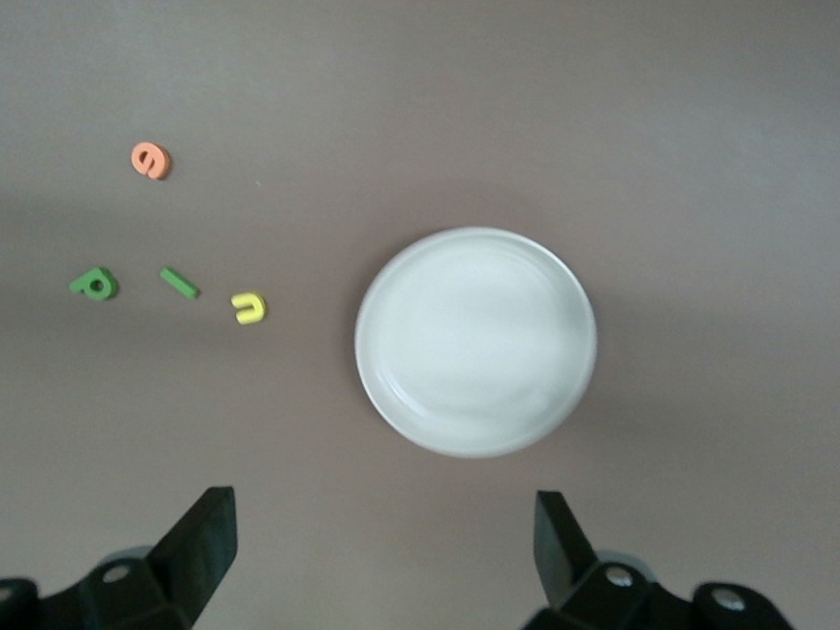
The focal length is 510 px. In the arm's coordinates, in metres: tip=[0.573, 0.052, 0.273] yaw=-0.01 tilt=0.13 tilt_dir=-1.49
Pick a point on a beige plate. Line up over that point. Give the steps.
Beige plate: pixel (475, 341)
Spot straight below the gripper: (403, 307)
Error right in the image ≈ 0.062 m
Error up in the image ≈ -0.032 m
Image right, in the arm's axes = (cos(yaw), sin(yaw)) = (cos(-0.01), sin(-0.01)) = (1.000, -0.010)
Image up, in the arm's axes = (-sin(yaw), cos(yaw)) = (0.010, 1.000)
Move = error right × image right + error up × image up = 0.062 × (1.000, -0.010) + (-0.032) × (0.010, 1.000) = (0.062, -0.033) m
New position = tip + move = (0.573, 0.052) + (0.062, -0.033) = (0.635, 0.019) m
Distance to move = √(0.062² + (-0.033)²) = 0.070 m
Lined up to begin with (within 0.02 m)? 0.070 ≥ 0.02, so no
